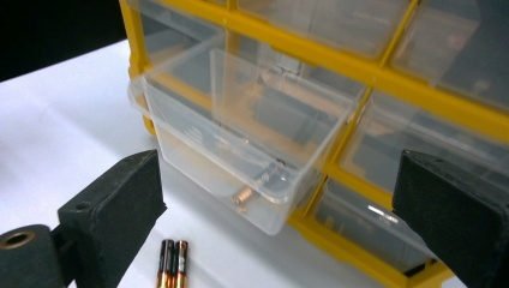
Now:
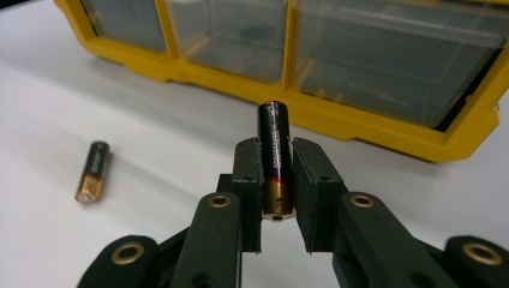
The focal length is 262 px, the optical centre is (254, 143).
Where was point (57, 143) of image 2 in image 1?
hidden
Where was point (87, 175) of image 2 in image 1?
[163, 273]
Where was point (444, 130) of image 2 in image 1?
[409, 276]
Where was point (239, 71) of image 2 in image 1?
hidden
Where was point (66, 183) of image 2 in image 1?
[144, 270]
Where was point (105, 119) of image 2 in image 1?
[166, 210]
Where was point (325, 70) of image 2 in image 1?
[335, 215]
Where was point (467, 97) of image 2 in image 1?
[424, 264]
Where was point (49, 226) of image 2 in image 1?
out of view
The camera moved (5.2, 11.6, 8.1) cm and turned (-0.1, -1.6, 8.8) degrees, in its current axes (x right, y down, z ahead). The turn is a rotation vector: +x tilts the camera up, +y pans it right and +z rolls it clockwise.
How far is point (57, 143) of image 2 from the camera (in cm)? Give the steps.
Same point in image 1: hidden, so can't triangulate
Estimated depth ≈ 21.6 cm
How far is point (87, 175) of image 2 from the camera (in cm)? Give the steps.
Same point in image 1: (163, 273)
Lens distortion: small
Corrected for the turn = (163, 273) rotated by (0.1, 1.6, -8.8) degrees = (192, 283)
Shift in y = 283 − 175 = 108 px
Pixels from centre = 283 − 143 = 140 px
Depth = (focal length × move down − pixels from centre × move ahead) / shift = (262 × 11.6 − 140 × 8.1) / 108 = (3039.2 − 1134) / 108 = 1905.2 / 108 = 17.6 cm
